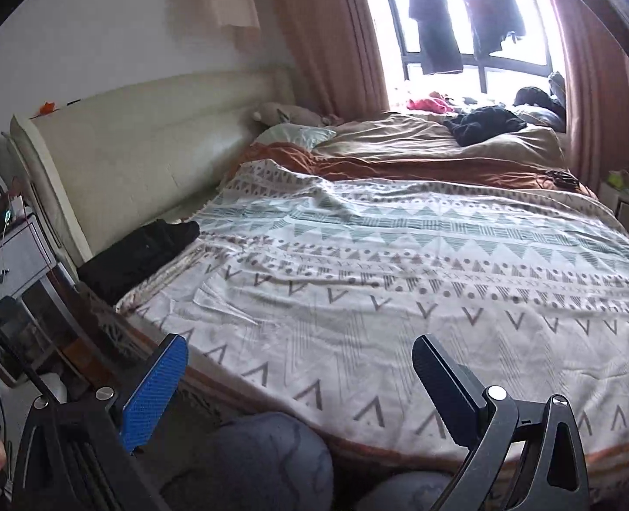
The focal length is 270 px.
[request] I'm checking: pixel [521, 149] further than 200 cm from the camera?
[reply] no
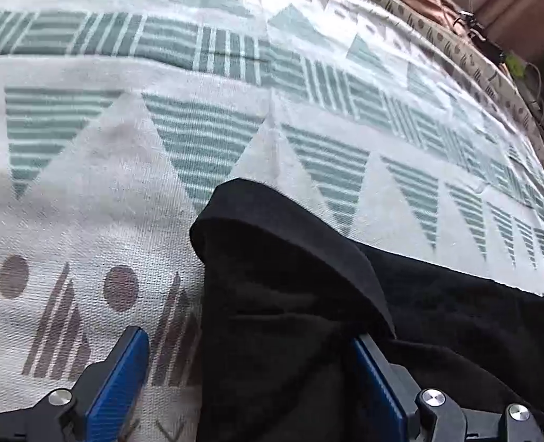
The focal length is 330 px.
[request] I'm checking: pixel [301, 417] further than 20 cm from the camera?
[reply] no
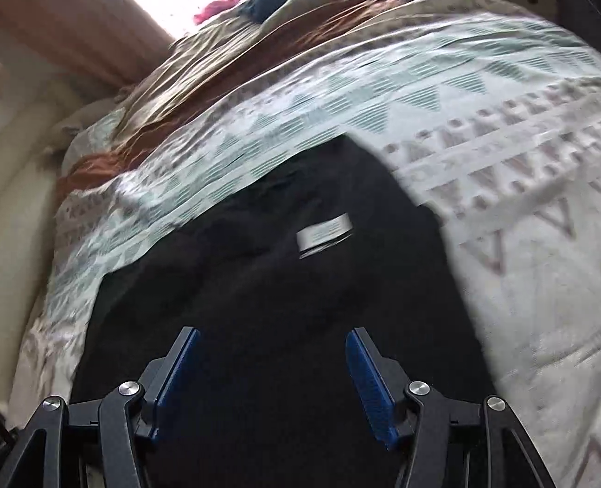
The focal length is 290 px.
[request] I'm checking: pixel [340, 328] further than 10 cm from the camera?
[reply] yes
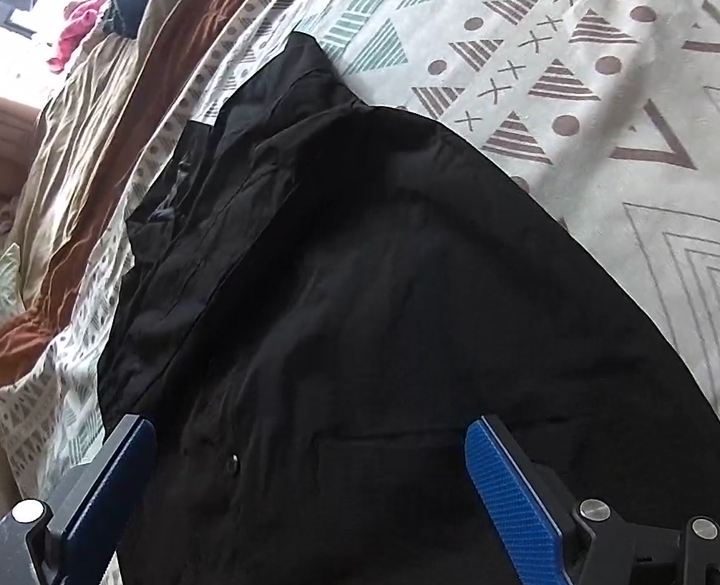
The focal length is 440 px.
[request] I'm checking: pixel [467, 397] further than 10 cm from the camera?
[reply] yes
